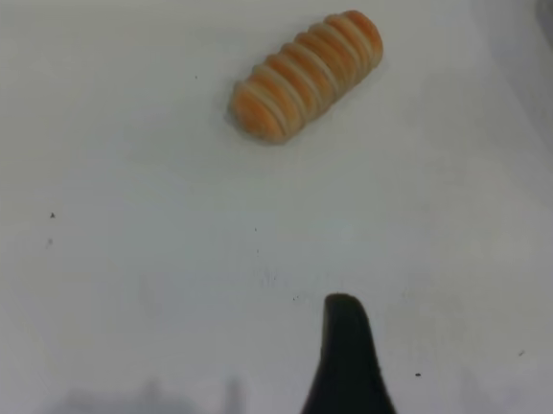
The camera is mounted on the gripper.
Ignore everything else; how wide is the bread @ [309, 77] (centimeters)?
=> 6.3 centimeters.
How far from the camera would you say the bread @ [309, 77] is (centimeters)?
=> 46.4 centimeters.
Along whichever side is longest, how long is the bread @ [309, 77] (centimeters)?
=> 14.5 centimeters.
